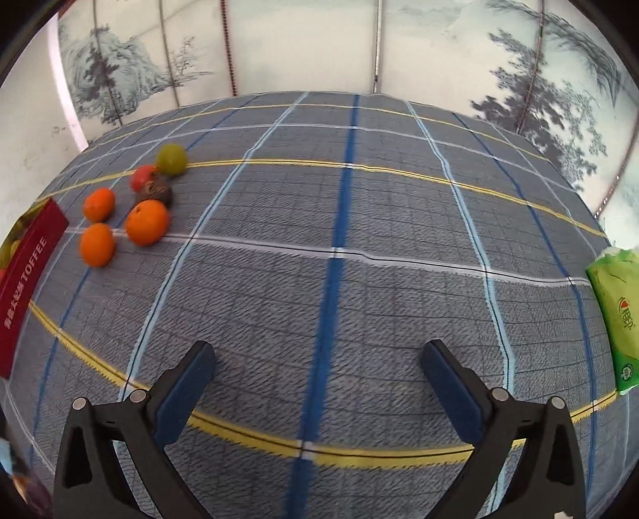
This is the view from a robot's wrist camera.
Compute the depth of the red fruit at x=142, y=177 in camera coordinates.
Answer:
18.8cm
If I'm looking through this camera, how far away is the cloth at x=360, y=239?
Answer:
15.7cm
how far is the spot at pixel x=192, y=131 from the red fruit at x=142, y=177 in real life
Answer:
17.9cm
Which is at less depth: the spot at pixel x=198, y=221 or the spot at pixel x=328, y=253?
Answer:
the spot at pixel x=328, y=253
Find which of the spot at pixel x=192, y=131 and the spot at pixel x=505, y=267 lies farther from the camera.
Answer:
the spot at pixel x=192, y=131
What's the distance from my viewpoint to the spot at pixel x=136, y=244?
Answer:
15.1cm
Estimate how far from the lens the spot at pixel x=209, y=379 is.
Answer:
9.9cm
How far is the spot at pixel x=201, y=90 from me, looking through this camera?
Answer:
74.7cm
